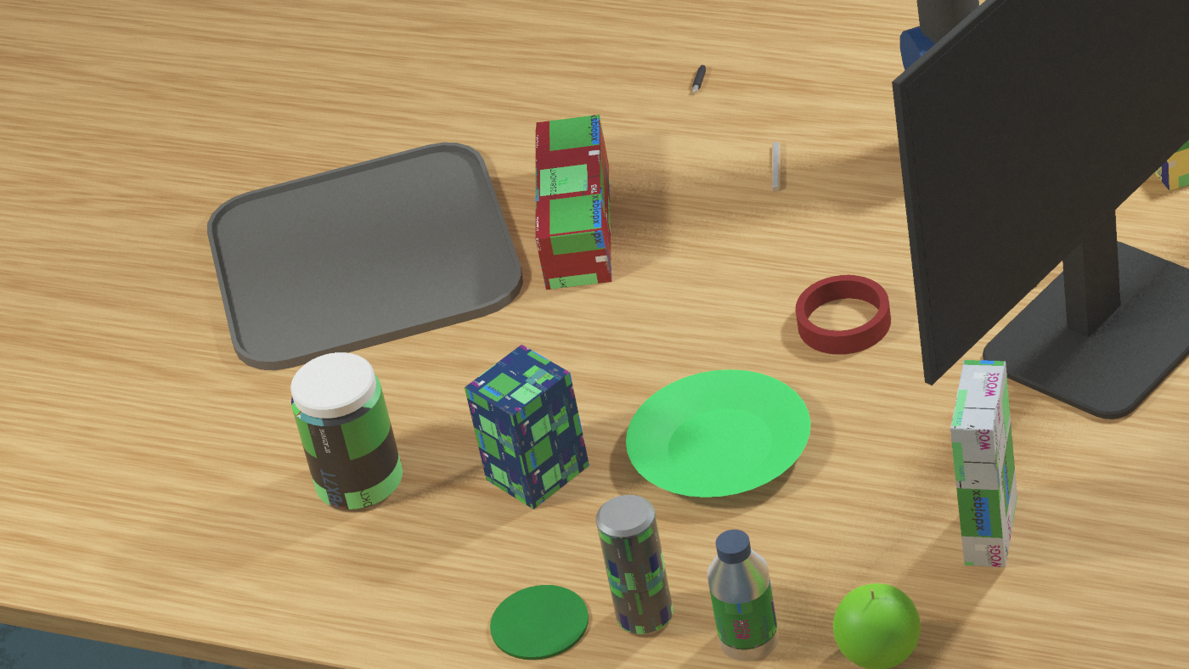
### If I'm looking through this camera, how far away is the can @ (634, 564)?
Options: 102 cm | 285 cm | 61 cm | 171 cm
285 cm

### I need to know which is nearer the camera, the plug @ (699, 78) or the jar @ (346, 430).
Options: the jar | the plug
the jar

### Determine whether the coaster @ (539, 622) is positioned at a distance of less than 200 cm from the camera.
Options: No | Yes
No

### Estimate the true distance between the can @ (634, 564) and the coaster @ (539, 622).
Options: 14 cm | 8 cm | 4 cm
14 cm

